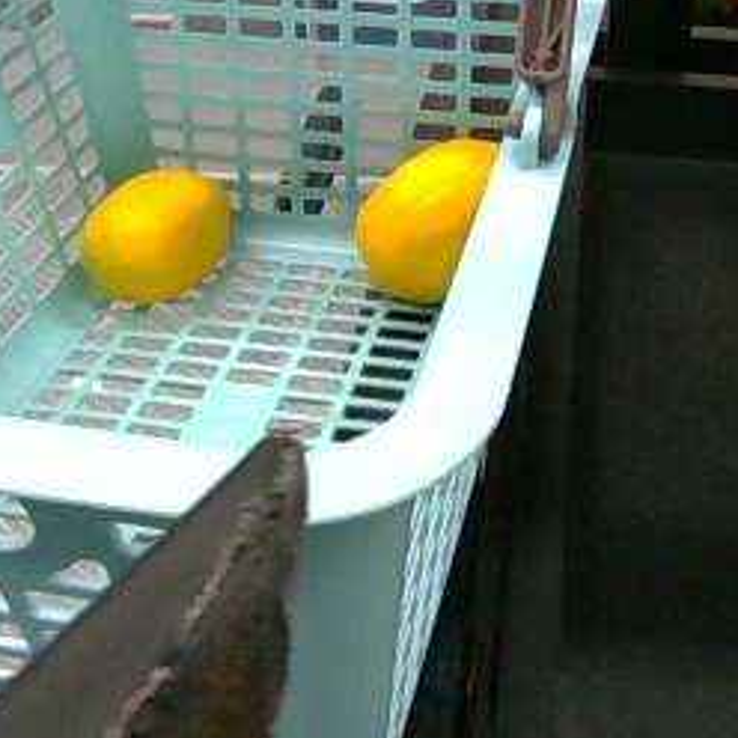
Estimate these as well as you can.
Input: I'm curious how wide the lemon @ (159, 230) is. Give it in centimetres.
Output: about 6.4 centimeters
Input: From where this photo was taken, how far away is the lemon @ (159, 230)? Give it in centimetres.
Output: about 52.9 centimeters
